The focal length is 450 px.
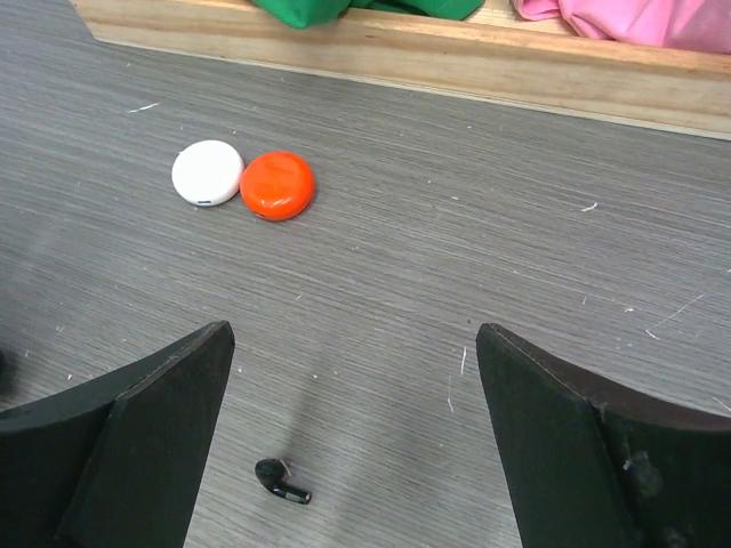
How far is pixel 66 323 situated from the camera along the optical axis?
0.280 meters

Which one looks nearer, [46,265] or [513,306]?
[513,306]

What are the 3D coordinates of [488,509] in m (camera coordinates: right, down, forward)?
(0.065, 0.116, 0.224)

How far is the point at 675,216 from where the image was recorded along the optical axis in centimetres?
28.6

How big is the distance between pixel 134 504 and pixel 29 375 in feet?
0.779

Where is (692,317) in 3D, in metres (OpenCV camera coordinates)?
(0.194, 0.023, 0.258)

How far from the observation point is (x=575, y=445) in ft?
0.271

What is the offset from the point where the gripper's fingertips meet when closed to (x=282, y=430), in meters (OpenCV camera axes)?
(-0.040, 0.066, 0.097)

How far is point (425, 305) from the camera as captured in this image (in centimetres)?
27.2

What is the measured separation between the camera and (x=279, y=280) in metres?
0.285

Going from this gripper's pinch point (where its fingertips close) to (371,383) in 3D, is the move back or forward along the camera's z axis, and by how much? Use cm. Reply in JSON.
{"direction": "forward", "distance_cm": 10.5}

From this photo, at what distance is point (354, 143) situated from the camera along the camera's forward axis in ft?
1.071

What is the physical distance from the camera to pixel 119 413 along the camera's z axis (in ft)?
0.271

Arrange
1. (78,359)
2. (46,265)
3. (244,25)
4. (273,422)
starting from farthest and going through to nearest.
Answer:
1. (244,25)
2. (46,265)
3. (78,359)
4. (273,422)

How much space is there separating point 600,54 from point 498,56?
0.062 meters

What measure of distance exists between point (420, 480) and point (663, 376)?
146mm

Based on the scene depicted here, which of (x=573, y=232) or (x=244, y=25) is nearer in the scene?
(x=573, y=232)

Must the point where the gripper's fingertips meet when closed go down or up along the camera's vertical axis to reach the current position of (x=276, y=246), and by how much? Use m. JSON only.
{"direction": "up", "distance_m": 0.040}

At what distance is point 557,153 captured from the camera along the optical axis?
12.30 inches

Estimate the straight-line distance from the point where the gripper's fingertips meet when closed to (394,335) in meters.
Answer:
0.119

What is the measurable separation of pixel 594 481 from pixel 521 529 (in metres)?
0.045

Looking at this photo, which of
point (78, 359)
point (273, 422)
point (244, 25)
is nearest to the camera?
point (273, 422)

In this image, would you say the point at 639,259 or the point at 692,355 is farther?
the point at 639,259

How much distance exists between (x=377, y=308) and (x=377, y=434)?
0.073 m

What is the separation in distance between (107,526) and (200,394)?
46 millimetres

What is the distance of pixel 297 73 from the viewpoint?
360 millimetres

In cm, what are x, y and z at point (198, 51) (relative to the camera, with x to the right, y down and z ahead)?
(-13.4, -18.8, 36.9)
